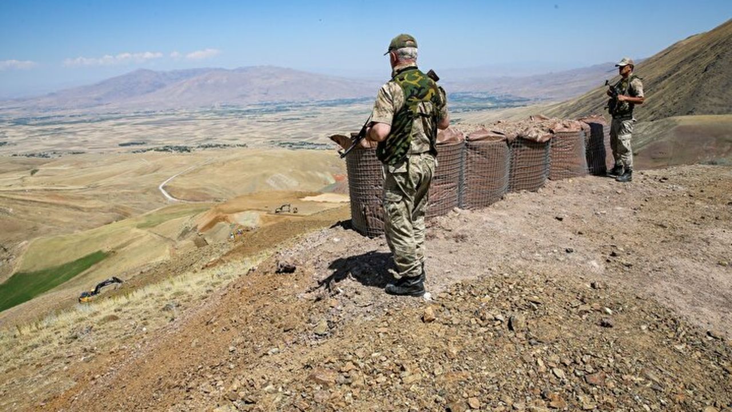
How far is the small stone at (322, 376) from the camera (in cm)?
377.1
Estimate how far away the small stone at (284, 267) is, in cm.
603.5
